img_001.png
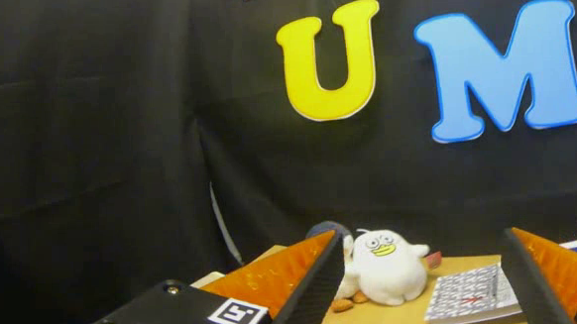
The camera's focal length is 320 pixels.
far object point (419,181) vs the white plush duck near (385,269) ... Point (419,181)
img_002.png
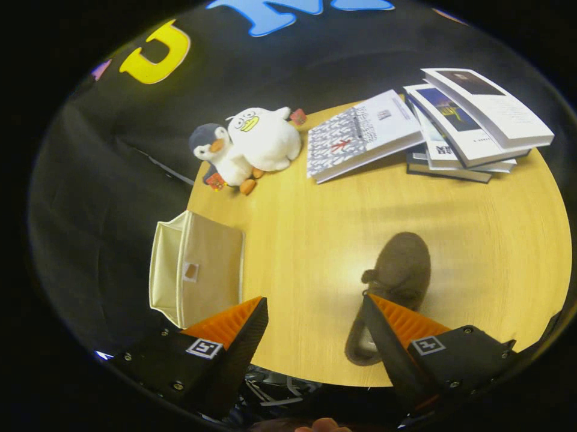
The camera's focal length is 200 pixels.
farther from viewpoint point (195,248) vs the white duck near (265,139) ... The white duck near (265,139)
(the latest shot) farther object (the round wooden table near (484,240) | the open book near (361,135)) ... The open book
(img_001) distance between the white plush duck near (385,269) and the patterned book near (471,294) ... 177 millimetres
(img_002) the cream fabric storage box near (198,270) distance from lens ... 343 millimetres
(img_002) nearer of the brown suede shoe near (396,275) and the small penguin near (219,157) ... The brown suede shoe
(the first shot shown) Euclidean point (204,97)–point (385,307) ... 978 millimetres
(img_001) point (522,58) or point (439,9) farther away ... Point (439,9)
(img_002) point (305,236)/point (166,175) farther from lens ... Point (166,175)
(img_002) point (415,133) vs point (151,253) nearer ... Point (415,133)
